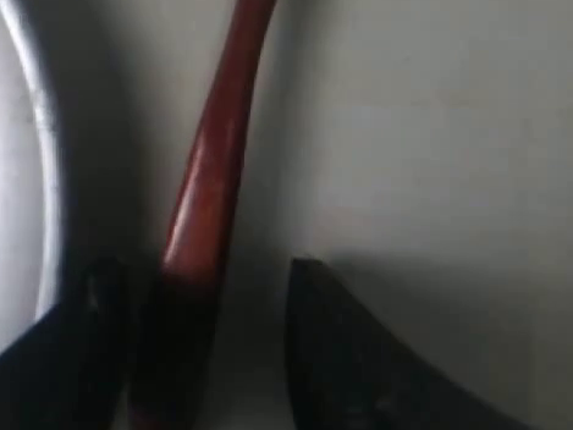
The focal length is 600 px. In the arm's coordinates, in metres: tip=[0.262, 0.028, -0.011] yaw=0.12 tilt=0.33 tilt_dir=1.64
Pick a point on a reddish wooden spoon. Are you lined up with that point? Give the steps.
Reddish wooden spoon: at (181, 310)
Spot straight below the gripper: (210, 302)
Error right in the image ≈ -0.006 m
Error up in the image ≈ 0.001 m
Image right, in the arm's axes = (cos(yaw), sin(yaw)) = (cos(0.12), sin(0.12)) = (0.993, 0.120)
Image up, in the arm's axes = (-sin(yaw), cos(yaw)) = (-0.120, 0.993)
Move = error right · image right + error up · image up = -0.006 · (0.993, 0.120) + 0.001 · (-0.120, 0.993) = (-0.006, 0.000) m
Goal = tip + move = (0.262, 0.028) + (-0.006, 0.000) = (0.256, 0.028) m
Length of the move = √((-0.006)² + 0.000²) = 0.006 m
Lined up (within 0.02 m)? 0.006 < 0.02, so yes
